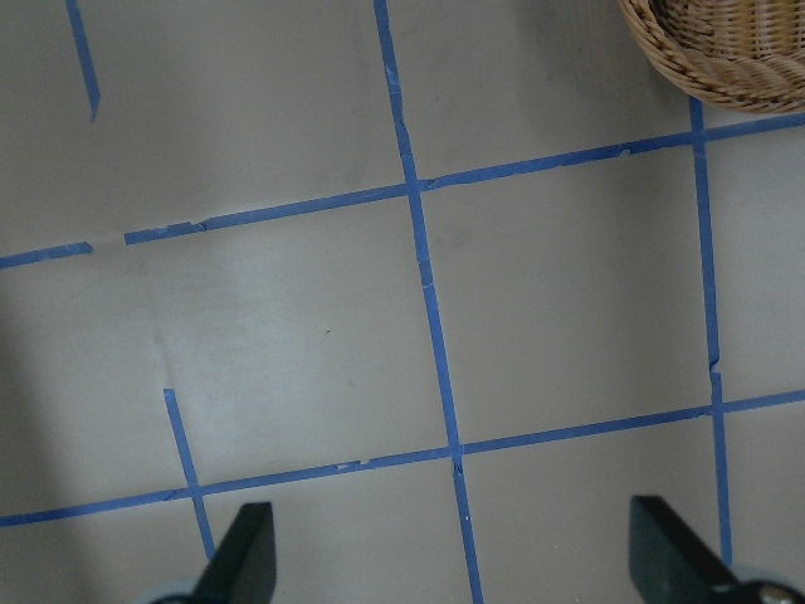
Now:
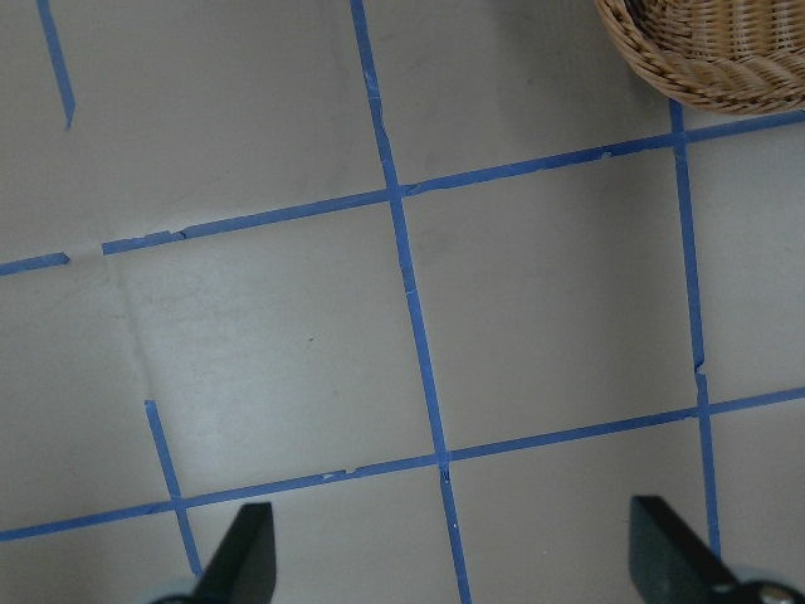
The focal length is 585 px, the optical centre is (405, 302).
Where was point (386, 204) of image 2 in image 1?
[405, 198]
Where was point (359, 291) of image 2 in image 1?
[376, 284]
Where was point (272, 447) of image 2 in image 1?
[288, 437]
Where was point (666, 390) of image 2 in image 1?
[680, 388]
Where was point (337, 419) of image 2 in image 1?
[353, 411]
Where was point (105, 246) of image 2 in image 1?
[127, 236]
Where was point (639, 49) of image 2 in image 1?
[661, 47]
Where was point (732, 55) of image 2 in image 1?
[754, 54]
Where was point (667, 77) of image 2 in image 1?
[688, 75]
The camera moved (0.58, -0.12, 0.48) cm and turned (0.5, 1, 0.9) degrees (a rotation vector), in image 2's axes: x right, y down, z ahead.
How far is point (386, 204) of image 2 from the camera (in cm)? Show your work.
In image 1: (405, 198)
Lens distortion: small
With the camera's turn undone = (405, 198) rotated by (-0.5, -1, -0.9) degrees = (393, 203)
Shift in x = 393 - 386 = 7 px, too small to triangulate
Depth by eye ≈ 48.3 cm
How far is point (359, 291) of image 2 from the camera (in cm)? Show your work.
In image 1: (376, 284)
Lens distortion: small
With the camera's turn undone = (376, 284) rotated by (-0.5, -1, -0.9) degrees = (366, 290)
Shift in x = 366 - 359 = 7 px, too small to triangulate
Depth by eye ≈ 49.7 cm
